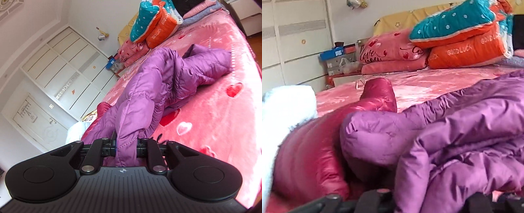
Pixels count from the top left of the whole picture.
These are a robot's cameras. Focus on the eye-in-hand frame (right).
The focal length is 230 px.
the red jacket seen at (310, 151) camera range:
0.3 m.
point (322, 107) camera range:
1.1 m.
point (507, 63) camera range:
1.3 m.
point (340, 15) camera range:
2.6 m.
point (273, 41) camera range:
2.1 m.
